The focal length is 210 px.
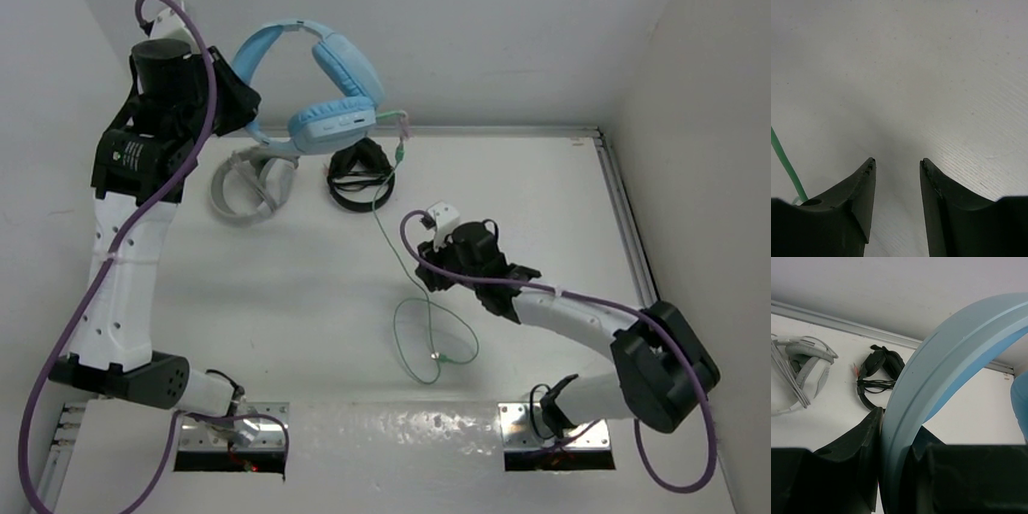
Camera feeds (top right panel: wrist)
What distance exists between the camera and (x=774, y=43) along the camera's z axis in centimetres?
28.4

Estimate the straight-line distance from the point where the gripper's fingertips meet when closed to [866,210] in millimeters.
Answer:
49

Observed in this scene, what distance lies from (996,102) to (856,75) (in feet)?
0.561

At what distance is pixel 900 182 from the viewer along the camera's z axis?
0.239 m

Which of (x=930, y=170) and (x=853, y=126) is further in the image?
(x=853, y=126)

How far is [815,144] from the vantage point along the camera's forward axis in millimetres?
257

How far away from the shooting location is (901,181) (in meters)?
0.239

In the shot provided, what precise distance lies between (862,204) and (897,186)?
149 mm

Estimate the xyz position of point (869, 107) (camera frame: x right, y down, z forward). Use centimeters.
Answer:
(-3.6, -2.6, 25.6)

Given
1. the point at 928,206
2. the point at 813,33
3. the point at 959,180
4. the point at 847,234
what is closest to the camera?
the point at 847,234

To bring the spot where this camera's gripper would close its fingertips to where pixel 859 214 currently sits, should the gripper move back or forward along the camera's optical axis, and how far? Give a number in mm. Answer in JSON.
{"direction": "back", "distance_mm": 62}

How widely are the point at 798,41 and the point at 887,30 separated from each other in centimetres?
12.1

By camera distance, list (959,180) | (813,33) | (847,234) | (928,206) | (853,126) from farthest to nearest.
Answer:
(813,33), (853,126), (959,180), (928,206), (847,234)

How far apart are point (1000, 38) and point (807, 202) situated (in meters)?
0.268

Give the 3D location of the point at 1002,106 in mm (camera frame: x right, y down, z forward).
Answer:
(117, -25, 238)

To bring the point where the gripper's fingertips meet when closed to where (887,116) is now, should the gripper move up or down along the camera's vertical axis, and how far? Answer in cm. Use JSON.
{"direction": "up", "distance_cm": 3.9}

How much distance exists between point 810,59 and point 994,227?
291 mm

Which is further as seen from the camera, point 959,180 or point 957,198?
point 959,180

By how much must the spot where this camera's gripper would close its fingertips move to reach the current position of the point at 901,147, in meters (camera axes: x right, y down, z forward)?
(0.004, -0.003, 0.096)

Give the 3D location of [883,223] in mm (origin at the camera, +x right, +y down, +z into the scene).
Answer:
(-18, 107, 235)

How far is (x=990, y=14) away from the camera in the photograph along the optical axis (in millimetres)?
255

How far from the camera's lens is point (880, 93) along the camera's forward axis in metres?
0.257

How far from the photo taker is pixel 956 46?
254 millimetres

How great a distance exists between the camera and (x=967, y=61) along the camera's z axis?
0.820 feet

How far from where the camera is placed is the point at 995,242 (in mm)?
41

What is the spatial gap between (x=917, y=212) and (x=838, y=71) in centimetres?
19.5

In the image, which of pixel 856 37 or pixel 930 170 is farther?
pixel 856 37
